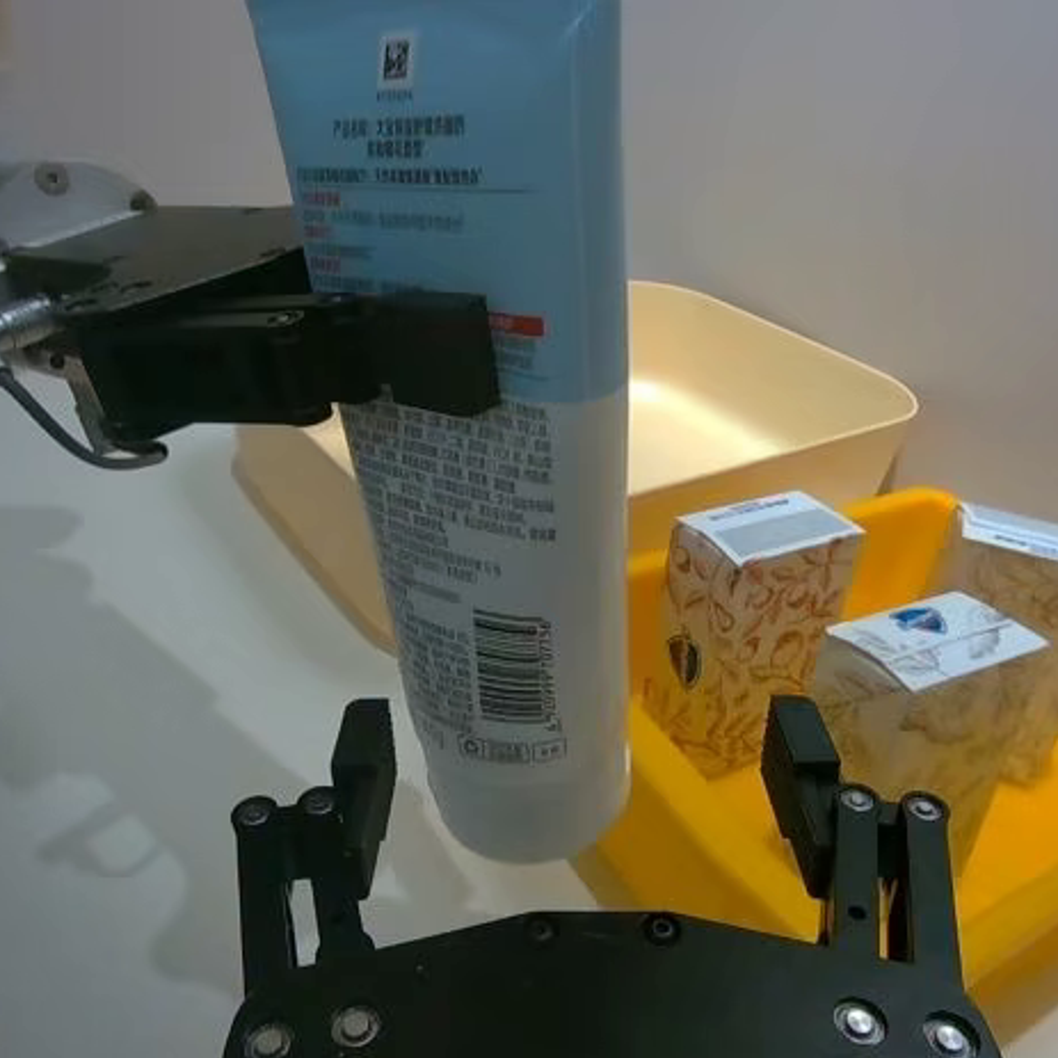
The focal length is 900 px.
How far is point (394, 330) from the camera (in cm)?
14.0
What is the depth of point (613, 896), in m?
0.301
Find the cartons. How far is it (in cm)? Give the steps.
Pixel: (764, 620)
Opposite edges: (724, 776), (773, 496)
Apparent size = √((773 − 724)² + (776 − 496)²) = 284 px
True size ≈ 10.7 cm
Depth = focal length × true size / apparent size = 900 × 10.7 / 284 = 33.9 cm
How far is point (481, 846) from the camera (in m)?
0.198
